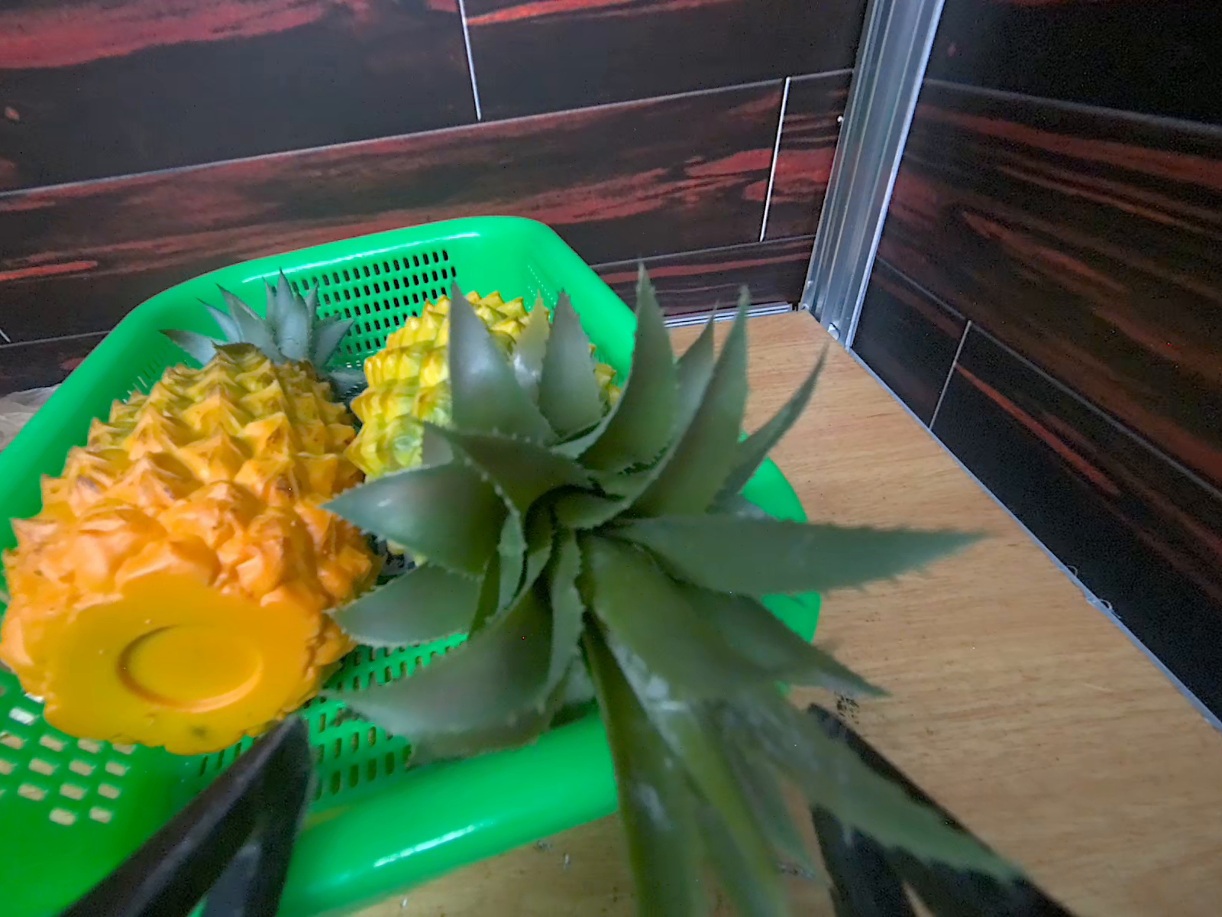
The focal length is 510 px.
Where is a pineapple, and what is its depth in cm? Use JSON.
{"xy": [179, 568], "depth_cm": 14.3}
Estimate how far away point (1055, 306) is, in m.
0.272
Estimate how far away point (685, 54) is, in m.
0.349
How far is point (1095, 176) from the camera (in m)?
0.245
